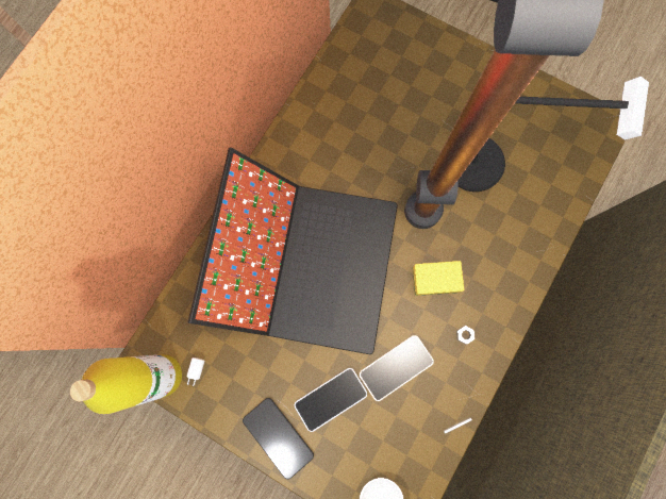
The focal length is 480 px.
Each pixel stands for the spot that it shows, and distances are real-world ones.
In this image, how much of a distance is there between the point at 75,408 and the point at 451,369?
1.579 meters

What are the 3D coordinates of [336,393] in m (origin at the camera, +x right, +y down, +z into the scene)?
(0.008, 0.296, 0.985)

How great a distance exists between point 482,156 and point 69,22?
31.79 inches

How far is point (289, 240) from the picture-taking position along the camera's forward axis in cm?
104.4

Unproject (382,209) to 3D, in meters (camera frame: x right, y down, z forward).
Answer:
(0.109, -0.089, 1.051)

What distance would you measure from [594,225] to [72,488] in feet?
6.910

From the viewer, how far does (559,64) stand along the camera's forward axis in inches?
82.37

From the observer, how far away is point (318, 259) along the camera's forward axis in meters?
1.035

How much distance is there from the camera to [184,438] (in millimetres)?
1843

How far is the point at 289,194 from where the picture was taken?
104.3 cm

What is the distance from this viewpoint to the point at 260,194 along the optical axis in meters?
0.971

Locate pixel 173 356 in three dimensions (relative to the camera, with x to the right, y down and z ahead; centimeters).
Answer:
(-33.7, 22.8, 101.6)

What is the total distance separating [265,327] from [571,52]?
29.92 inches

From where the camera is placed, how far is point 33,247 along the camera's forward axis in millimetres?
780

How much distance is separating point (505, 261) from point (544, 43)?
0.701 meters

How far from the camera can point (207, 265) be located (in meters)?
0.872

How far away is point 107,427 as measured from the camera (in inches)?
73.23

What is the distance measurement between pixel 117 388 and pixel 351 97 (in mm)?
779

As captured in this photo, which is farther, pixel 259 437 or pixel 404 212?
pixel 404 212

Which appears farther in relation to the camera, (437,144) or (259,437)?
(437,144)
